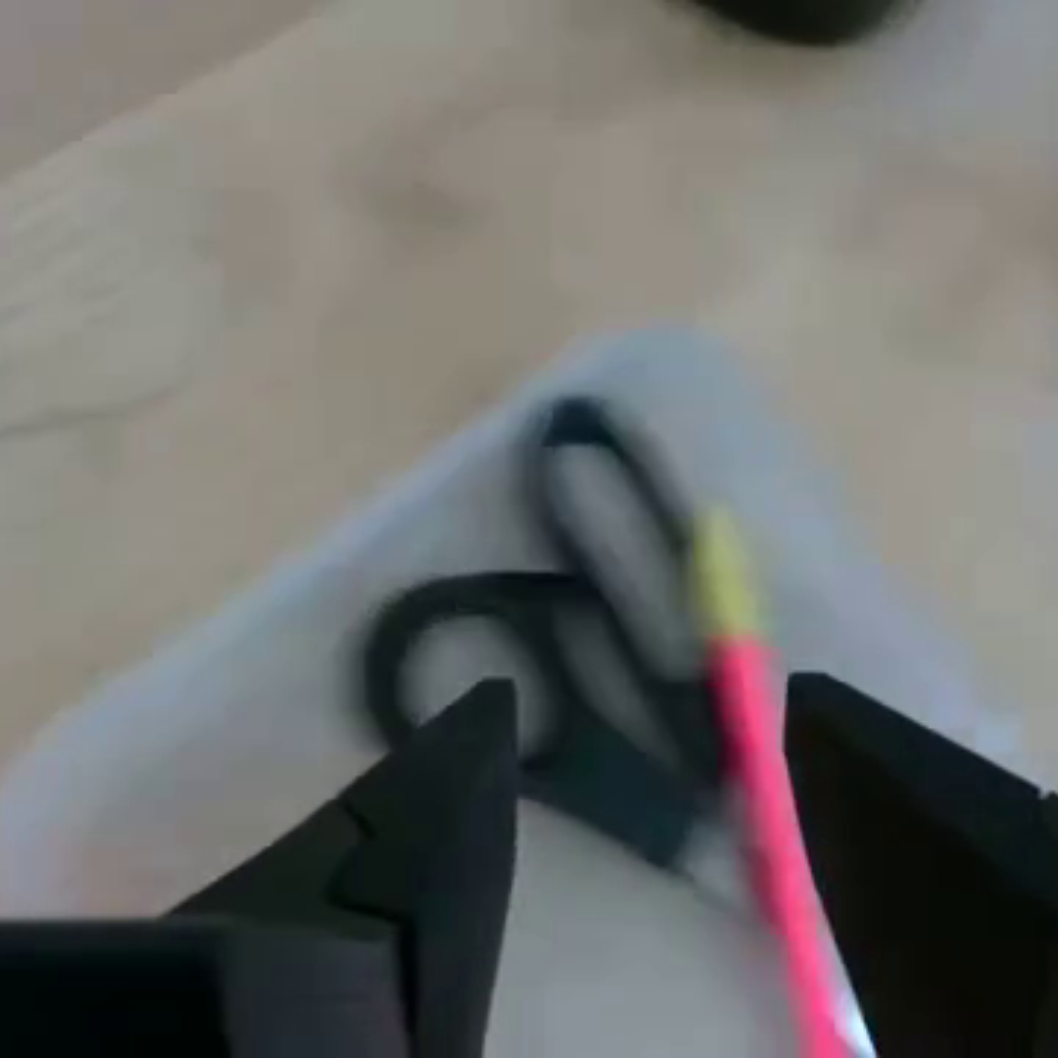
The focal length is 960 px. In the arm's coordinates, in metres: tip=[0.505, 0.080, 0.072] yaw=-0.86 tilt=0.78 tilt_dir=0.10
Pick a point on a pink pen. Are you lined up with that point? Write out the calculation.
Pink pen: pixel (768, 809)
Going straight down, the gripper lands at: (428, 736)
Gap right in the picture ≈ 0.062 m
Gap up in the picture ≈ -0.012 m
Picture right, in the arm's axes = (cos(yaw), sin(yaw)) = (cos(-0.86), sin(-0.86)) = (0.652, -0.758)
Picture up, in the arm's axes = (-sin(yaw), cos(yaw)) = (0.758, 0.652)
Move = gap right × picture right + gap up × picture up = 0.062 × (0.652, -0.758) + (-0.012) × (0.758, 0.652) = (0.031, -0.055) m
Goal = tip + move = (0.505, 0.080) + (0.031, -0.055) = (0.536, 0.025) m
Distance to move = √(0.031² + (-0.055)²) = 0.063 m
Lined up (within 0.02 m)? 0.063 ≥ 0.02, so no
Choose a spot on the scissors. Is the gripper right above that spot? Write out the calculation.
Scissors: pixel (565, 662)
Going straight down, the gripper lands at: (428, 736)
Gap right in the picture ≈ 0.021 m
Gap up in the picture ≈ 0.014 m
Picture right, in the arm's axes = (cos(yaw), sin(yaw)) = (cos(-0.86), sin(-0.86)) = (0.652, -0.758)
Picture up, in the arm's axes = (-sin(yaw), cos(yaw)) = (0.758, 0.652)
Move = gap right × picture right + gap up × picture up = 0.021 × (0.652, -0.758) + 0.014 × (0.758, 0.652) = (0.024, -0.007) m
Goal = tip + move = (0.505, 0.080) + (0.024, -0.007) = (0.529, 0.073) m
Distance to move = √(0.024² + (-0.007)²) = 0.025 m
Lined up (within 0.02 m)? 0.025 ≥ 0.02, so no
